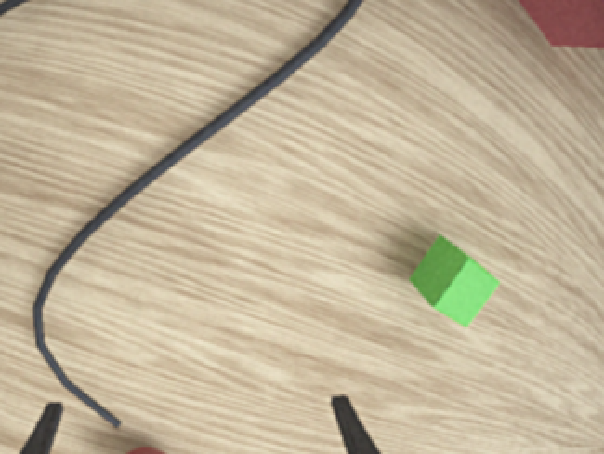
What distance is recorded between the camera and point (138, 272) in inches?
6.91

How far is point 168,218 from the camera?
0.170m

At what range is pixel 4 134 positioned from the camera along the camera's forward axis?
140 millimetres

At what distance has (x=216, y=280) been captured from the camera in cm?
18.5

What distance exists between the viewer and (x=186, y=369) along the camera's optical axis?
0.200 meters

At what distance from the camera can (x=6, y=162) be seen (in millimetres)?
144

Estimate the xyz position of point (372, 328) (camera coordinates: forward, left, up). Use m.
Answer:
(0.213, -0.040, -0.053)

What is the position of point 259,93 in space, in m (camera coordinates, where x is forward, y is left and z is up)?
(0.156, 0.015, 0.053)

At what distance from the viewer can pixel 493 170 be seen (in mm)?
195

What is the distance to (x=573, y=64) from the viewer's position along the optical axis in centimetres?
18.4

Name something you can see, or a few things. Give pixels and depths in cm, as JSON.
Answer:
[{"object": "cube", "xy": [454, 281], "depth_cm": 17.7}]
